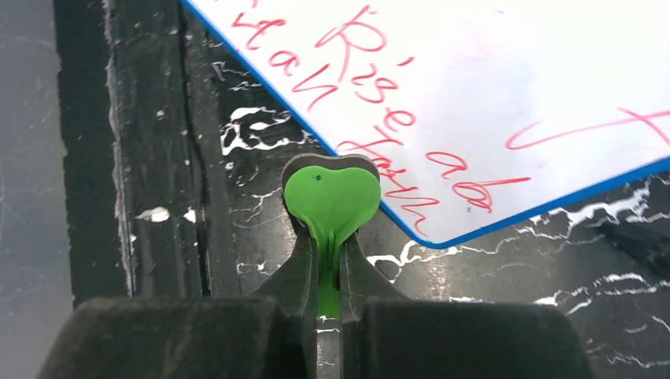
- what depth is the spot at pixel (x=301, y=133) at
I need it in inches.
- 11.4 in
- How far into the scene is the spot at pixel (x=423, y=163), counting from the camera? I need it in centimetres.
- 22.3 cm
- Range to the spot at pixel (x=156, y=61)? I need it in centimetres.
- 31.1 cm
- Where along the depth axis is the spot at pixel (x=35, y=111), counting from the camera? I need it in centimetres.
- 31.6 cm
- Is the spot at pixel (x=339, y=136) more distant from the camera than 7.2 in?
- Yes
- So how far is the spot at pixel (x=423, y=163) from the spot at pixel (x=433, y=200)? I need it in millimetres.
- 29 mm
